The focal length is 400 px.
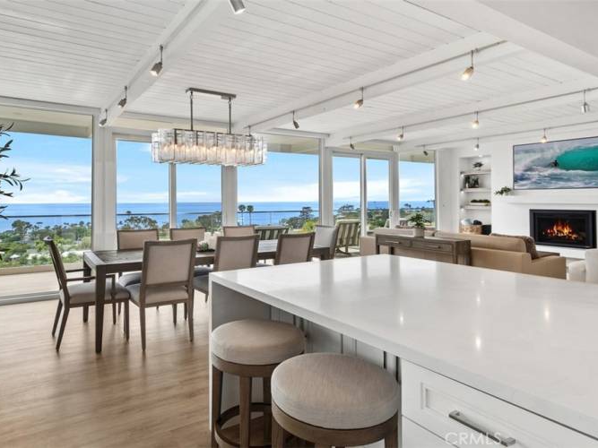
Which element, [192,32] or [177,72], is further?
[177,72]

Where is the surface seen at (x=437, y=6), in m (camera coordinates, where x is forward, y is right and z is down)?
(2.04, 0.69, -1.08)

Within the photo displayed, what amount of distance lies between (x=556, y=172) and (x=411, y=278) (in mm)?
8012

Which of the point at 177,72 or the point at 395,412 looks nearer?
the point at 395,412

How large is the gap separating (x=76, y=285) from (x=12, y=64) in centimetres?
223

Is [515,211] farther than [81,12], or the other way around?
[515,211]

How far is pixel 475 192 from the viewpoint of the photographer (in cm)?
1046

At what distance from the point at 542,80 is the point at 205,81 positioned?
3759 millimetres

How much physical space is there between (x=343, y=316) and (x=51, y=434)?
1858 mm

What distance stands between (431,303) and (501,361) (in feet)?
1.66

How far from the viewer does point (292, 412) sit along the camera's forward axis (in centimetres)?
122

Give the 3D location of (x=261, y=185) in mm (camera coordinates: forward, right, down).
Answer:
(7376, -700, -701)

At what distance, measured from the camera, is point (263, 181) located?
7381mm

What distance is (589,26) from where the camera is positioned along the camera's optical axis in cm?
265

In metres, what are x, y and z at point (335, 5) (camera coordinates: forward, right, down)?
(2.77, 0.25, -1.50)

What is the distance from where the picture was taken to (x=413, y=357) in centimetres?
101

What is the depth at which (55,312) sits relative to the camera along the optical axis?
4527 millimetres

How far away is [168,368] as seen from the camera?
294cm

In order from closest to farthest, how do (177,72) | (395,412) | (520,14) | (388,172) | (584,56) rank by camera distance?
(395,412) < (520,14) < (584,56) < (177,72) < (388,172)

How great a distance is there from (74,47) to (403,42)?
2805 millimetres

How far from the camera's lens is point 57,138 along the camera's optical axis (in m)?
5.34

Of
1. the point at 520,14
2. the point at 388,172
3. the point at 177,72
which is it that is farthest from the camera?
the point at 388,172

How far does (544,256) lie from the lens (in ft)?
16.2
